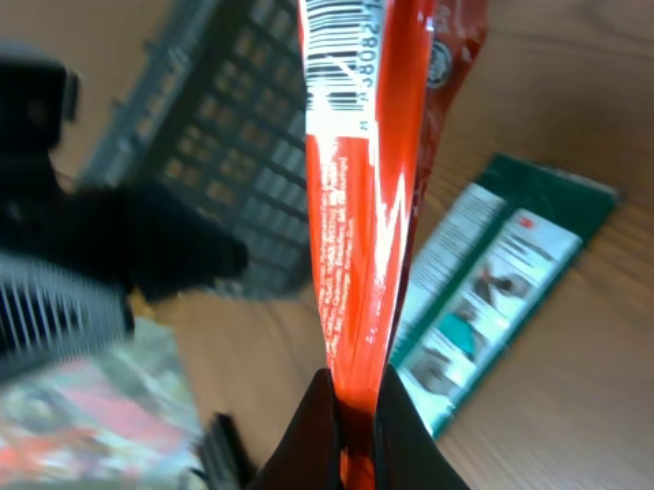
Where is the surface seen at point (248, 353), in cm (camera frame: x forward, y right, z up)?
(65.9, -11.4, -15.9)

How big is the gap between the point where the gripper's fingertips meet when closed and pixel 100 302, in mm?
101

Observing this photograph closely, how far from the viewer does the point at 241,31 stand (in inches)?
16.57

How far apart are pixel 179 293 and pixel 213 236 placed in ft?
0.139

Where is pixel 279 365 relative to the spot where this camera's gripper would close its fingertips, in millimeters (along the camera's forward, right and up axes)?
(494, -66, -125)

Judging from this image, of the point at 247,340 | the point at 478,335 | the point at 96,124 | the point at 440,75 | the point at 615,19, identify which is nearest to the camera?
the point at 440,75

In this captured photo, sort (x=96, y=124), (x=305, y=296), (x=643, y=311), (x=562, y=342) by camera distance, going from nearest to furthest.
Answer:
(x=643, y=311) → (x=562, y=342) → (x=305, y=296) → (x=96, y=124)

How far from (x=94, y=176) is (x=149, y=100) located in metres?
0.143

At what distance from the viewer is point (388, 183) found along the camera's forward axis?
0.070 m

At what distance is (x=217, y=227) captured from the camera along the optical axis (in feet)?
0.706

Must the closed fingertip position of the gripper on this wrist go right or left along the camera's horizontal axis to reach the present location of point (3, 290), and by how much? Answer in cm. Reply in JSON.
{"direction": "left", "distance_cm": 11.7}

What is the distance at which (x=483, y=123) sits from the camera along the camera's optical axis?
47.7 centimetres

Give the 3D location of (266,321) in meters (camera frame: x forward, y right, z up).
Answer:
(0.656, -0.088, -0.113)

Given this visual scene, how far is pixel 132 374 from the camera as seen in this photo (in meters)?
0.964

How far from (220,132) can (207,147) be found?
2.0 centimetres

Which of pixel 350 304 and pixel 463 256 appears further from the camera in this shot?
pixel 463 256

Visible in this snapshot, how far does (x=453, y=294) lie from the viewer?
40.5cm

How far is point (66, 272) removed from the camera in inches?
6.00

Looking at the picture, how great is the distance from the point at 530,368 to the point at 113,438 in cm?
97.9

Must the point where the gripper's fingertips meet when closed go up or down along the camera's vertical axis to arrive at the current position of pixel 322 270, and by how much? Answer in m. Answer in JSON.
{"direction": "up", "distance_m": 0.030}

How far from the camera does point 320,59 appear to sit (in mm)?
73

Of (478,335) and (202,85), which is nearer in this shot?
(478,335)

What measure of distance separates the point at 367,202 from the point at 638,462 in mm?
308

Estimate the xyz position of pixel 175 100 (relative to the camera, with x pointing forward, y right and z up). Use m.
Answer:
(0.417, -0.141, 0.135)

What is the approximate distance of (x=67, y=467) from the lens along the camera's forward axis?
0.987m

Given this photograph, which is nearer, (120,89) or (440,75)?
(440,75)

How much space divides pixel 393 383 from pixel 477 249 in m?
0.351
